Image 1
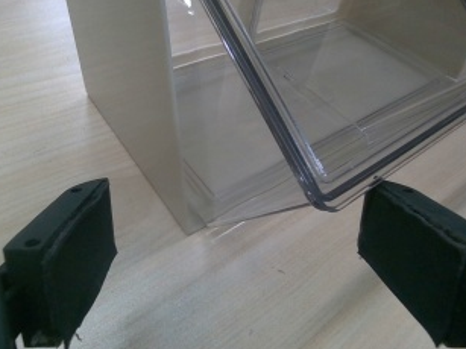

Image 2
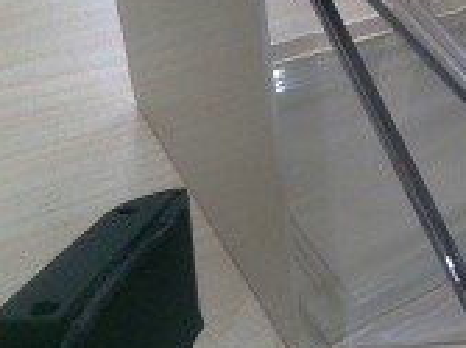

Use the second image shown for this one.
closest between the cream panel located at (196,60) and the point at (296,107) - the cream panel located at (196,60)
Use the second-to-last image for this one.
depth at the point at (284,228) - 0.171 m
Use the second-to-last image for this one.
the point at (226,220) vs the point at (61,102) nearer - the point at (226,220)
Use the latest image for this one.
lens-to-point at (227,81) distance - 0.145 m
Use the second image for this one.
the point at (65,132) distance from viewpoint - 0.239 m
